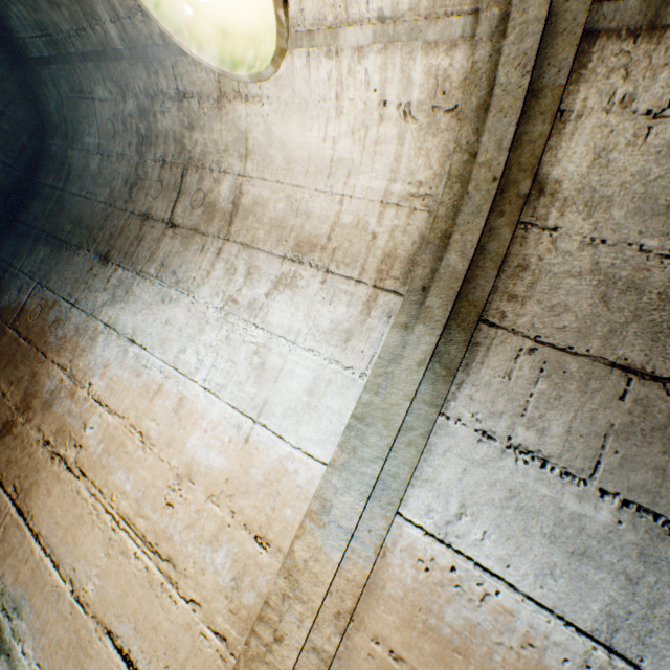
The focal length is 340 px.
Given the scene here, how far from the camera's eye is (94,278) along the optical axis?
2.04 m

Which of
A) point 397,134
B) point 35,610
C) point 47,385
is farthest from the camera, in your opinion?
point 47,385

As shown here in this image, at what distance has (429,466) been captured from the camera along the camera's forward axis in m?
1.05

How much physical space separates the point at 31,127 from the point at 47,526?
2.92 meters

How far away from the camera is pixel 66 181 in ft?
8.22

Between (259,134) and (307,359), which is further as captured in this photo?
(259,134)

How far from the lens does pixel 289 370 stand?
1.34m

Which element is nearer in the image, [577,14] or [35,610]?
[577,14]

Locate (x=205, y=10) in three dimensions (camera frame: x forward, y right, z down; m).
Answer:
(0.92, -0.36, -0.89)

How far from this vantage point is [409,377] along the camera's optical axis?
43.0 inches

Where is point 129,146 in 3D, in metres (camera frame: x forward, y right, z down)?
(2.12, -1.30, -1.20)

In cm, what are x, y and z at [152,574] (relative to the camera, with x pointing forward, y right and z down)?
(129, -71, 92)

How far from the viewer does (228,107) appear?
1.60 meters

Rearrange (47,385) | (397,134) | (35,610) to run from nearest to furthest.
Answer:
1. (397,134)
2. (35,610)
3. (47,385)

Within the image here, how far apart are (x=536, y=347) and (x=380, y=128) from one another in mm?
945

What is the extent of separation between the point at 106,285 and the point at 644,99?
2.43m

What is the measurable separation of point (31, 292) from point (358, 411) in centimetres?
247

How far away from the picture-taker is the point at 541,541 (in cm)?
90

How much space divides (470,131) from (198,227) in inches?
53.9

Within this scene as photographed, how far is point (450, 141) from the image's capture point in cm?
113

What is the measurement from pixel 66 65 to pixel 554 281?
3105mm

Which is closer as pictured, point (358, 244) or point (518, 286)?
point (518, 286)

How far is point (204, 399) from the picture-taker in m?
1.46
